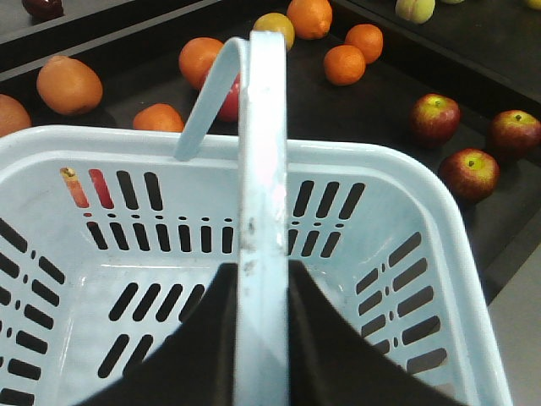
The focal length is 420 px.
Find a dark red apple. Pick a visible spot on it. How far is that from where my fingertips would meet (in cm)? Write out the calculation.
Where the fingertips would meet: at (260, 290), depth ~ 12.0 cm
Dark red apple: at (516, 131), depth ~ 61.1 cm
Forward = object depth - fingertip depth = 61.1 - 12.0 = 49.1 cm
Right of the fingertips ~ 37.1 cm
Down from the fingertips ~ -10.9 cm
Distance = sqrt(forward**2 + right**2 + down**2) = sqrt(49.1**2 + 37.1**2 + (-10.9)**2) = 62.5 cm
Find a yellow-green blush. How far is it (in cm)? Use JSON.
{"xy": [435, 118], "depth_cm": 62.8}
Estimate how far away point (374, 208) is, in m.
0.280
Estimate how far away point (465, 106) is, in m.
0.753
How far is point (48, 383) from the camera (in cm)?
29.5
